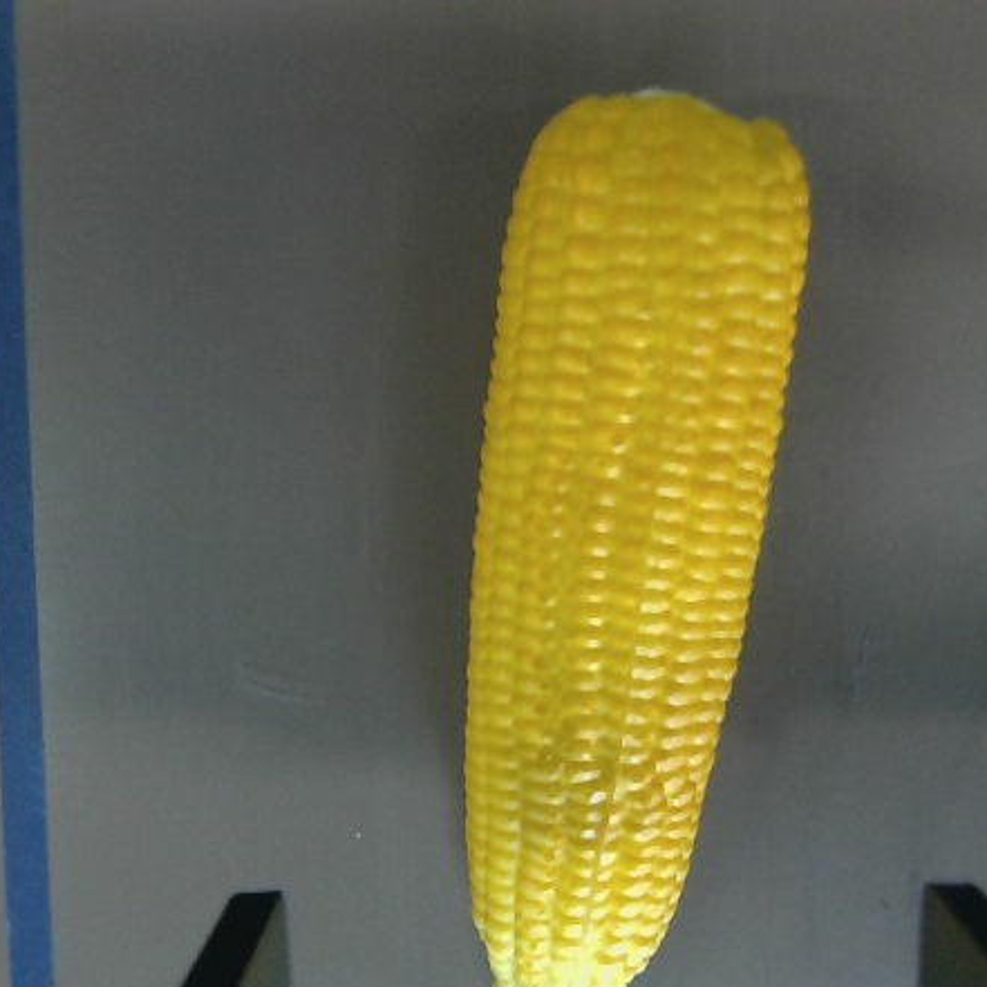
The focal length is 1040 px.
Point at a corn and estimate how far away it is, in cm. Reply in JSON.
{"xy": [654, 256], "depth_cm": 15.8}
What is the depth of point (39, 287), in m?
0.207
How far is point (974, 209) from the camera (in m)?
0.198
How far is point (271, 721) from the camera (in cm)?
21.5
